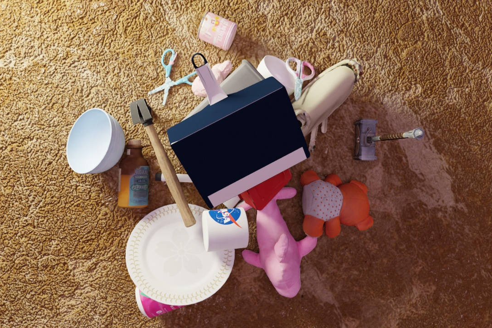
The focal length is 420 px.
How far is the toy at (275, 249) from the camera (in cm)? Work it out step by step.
Edge pixels: (284, 187), (291, 297)
Actual span across the view ≈ 25.6 cm
Span in pixels = √((291 − 284)² + (297 − 187)²) = 110 px
Distance = focal length × actual span / span in pixels = 420 × 25.6 / 110 = 97.7 cm
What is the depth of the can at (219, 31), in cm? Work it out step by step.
Edge pixels: (200, 23), (233, 38)
Actual span across the view ≈ 8.6 cm
Span in pixels = √((233 − 200)² + (38 − 23)²) = 36 px
Distance = focal length × actual span / span in pixels = 420 × 8.6 / 36 = 100.3 cm
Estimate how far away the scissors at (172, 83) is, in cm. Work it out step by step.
Edge pixels: (162, 105), (195, 72)
Actual span across the view ≈ 11.3 cm
Span in pixels = √((195 − 162)² + (105 − 72)²) = 47 px
Distance = focal length × actual span / span in pixels = 420 × 11.3 / 47 = 101.0 cm
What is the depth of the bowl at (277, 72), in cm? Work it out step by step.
Edge pixels: (258, 64), (294, 89)
Actual span across the view ≈ 10.2 cm
Span in pixels = √((294 − 258)² + (89 − 64)²) = 44 px
Distance = focal length × actual span / span in pixels = 420 × 10.2 / 44 = 97.4 cm
